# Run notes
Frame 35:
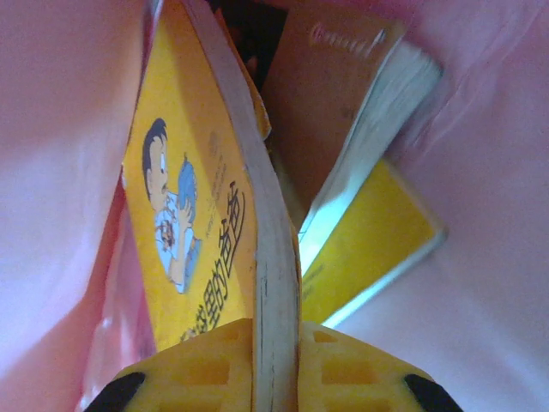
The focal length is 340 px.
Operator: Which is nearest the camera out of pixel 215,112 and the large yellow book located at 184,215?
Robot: pixel 215,112
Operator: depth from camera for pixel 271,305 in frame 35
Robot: 8 cm
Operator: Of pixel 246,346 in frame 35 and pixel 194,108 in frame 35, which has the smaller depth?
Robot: pixel 246,346 in frame 35
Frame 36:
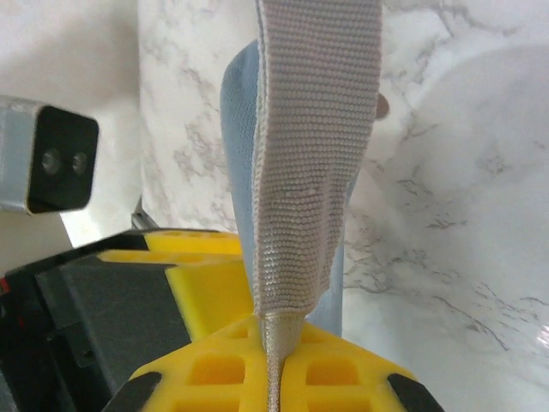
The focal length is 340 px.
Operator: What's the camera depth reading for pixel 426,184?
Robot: 14 cm
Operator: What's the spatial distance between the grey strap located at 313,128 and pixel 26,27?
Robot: 59 cm
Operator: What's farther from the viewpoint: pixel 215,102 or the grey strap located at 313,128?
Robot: pixel 215,102
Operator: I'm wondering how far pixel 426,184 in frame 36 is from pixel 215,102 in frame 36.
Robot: 21 cm
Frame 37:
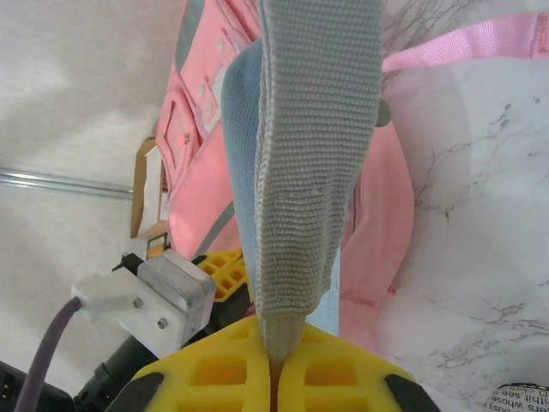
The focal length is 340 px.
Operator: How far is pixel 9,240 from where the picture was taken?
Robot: 78 cm
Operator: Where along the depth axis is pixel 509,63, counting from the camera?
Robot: 22 cm
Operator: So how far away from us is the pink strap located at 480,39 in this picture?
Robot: 23 cm
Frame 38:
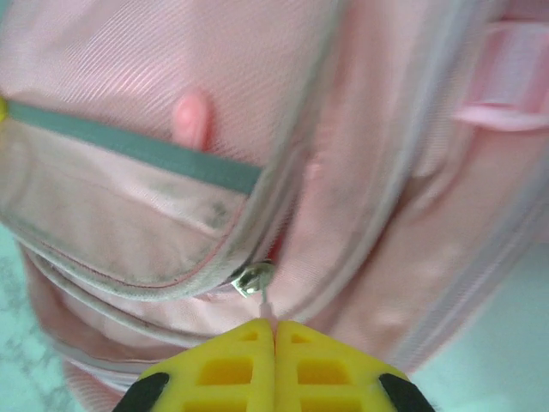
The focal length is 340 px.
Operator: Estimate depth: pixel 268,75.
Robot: 12 cm
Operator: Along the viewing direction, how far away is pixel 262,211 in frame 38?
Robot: 12 cm
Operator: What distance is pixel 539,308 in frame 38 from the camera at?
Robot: 16 cm
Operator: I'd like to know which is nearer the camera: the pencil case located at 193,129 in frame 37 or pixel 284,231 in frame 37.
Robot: pixel 284,231 in frame 37
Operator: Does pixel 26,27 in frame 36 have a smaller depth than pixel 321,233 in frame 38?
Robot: no
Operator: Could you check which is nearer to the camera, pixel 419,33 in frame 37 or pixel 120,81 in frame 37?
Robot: pixel 419,33 in frame 37
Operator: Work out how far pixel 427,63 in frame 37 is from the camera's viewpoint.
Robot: 26 cm
